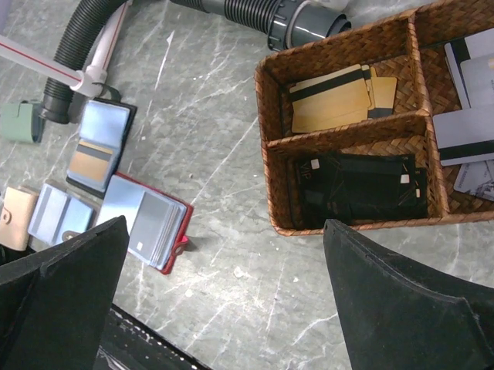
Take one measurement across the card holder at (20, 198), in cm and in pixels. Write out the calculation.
Physical span ~ 11.3 cm
Opposite edges: (9, 248), (22, 187)
Span in the image = sqrt((22 - 9)**2 + (248 - 187)**2) = 62 px
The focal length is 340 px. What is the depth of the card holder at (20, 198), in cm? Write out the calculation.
Distance from the camera = focal length * physical span / span in the image = 340 * 11.3 / 62 = 62.0 cm
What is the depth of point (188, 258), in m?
0.460
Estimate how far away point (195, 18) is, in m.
0.510
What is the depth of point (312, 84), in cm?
40.5
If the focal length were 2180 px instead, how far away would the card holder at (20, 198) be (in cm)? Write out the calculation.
Distance from the camera = focal length * physical span / span in the image = 2180 * 11.3 / 62 = 397.3 cm
